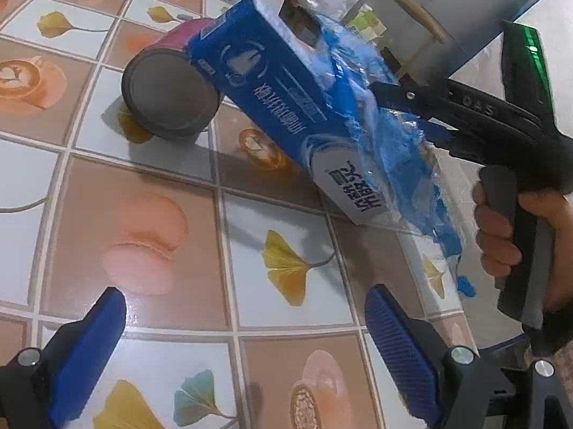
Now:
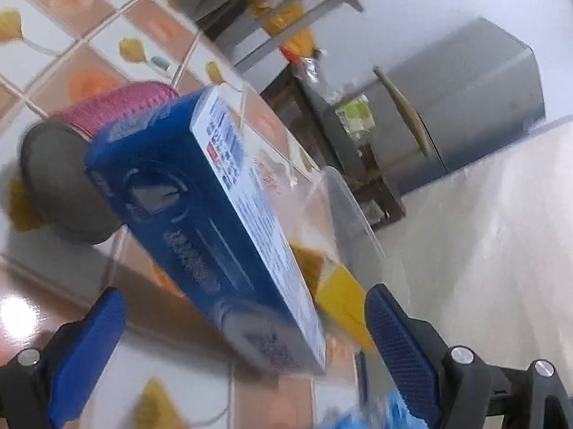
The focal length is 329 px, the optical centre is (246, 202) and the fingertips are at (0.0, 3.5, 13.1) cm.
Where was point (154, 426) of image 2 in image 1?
[282, 268]
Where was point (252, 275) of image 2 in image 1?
[321, 106]
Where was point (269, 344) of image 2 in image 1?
[350, 178]
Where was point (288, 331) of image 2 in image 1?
[360, 158]
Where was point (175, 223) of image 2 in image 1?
[261, 77]
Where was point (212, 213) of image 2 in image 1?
[283, 61]
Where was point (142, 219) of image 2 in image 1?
[238, 83]
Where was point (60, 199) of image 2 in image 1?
[163, 110]
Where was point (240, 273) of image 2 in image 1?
[314, 107]
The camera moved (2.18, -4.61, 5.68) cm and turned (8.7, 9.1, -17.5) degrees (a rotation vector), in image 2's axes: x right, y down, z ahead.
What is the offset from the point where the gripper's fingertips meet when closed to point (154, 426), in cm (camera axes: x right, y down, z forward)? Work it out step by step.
Match in image 1: (282, 268)
Lens distortion: too large to triangulate
Depth ≈ 13.7 cm
Right of the camera ≈ -4.8 cm
Down from the camera ≈ 11.7 cm
From the fingertips = (right, down, depth) - fingertips = (-4.8, 11.7, 13.7) - (0.0, 3.5, 13.1) = (-4.8, 8.2, 0.6) cm
Between the fingers? no
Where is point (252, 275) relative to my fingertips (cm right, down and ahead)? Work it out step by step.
Match in image 1: (321, 106)
Lens distortion: small
With the camera's turn undone = (321, 106) rotated by (-8.7, -9.1, 17.5) degrees = (283, 177)
Disparity in y = 177 - 275 = -98 px
Pixels from centre = 177 - 202 = -25 px
Depth = (focal length · move down - pixels from centre · move ahead) / disparity = (329 · (-4.61) - (-25) · 5.68) / (-98) = (-1516.69 - (-142)) / (-98) = -1374.69 / (-98) = 14.0 cm
Right of the camera = (x - centre x) · depth / focal length = (252 - 246) · 14.0 / 329 = 0.3 cm
Down from the camera = (y - centre y) · depth / focal length = (275 - 202) · 14.0 / 329 = 3.1 cm
From the fingertips = (right, down, depth) - fingertips = (0.3, 3.1, 14.0) - (0.0, 3.5, 13.1) = (0.3, -0.4, 0.9) cm
Between the fingers? maybe
